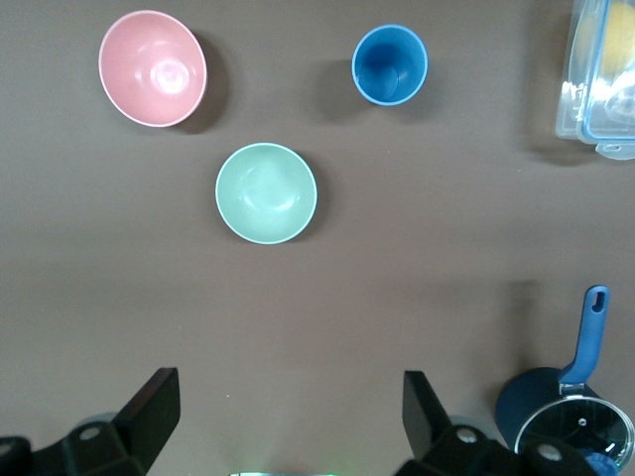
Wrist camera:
(1) Depth-wise, the point at (462, 140) or the point at (580, 101): which comes first? Use a full sentence.
Solution: Of the point at (462, 140) and the point at (580, 101), nearest the camera position is the point at (580, 101).
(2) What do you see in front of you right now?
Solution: I see a pink bowl, a green bowl, a blue cup, a clear container and a dark blue pot with a glass lid on a grey-brown surface, with my black gripper fingers at the bottom.
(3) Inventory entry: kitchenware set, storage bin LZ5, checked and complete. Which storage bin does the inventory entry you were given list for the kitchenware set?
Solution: The kitchenware set is listed in storage bin LZ5.
(4) the pale green bowl at pixel (267, 193) or the point at (217, 453) nearer to camera
Use a full sentence.
Solution: When the pale green bowl at pixel (267, 193) and the point at (217, 453) are compared by distance to the camera, the closer is the pale green bowl at pixel (267, 193).
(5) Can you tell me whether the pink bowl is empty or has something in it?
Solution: The pink bowl is empty.
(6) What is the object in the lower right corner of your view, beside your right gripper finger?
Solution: It is a dark blue pot with a blue handle and a clear lid.
(7) Say the depth of the blue cup at pixel (390, 64). Use a full sentence.
Solution: From the lens, the blue cup at pixel (390, 64) is about 0.508 m away.
